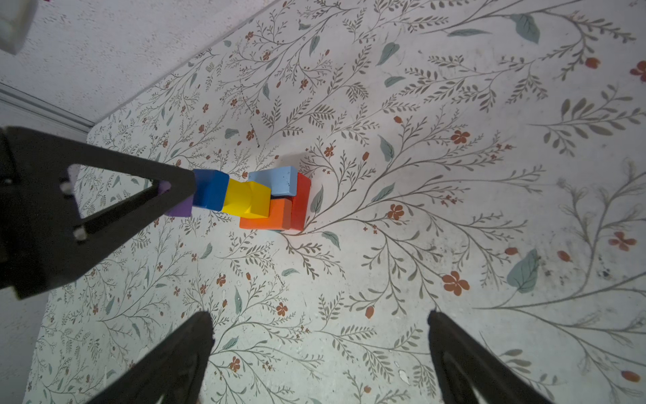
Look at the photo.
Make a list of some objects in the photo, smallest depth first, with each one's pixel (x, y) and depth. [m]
1. yellow block: [247, 199]; 0.214 m
2. orange block: [279, 217]; 0.234 m
3. blue block: [282, 181]; 0.243 m
4. red block: [299, 202]; 0.262 m

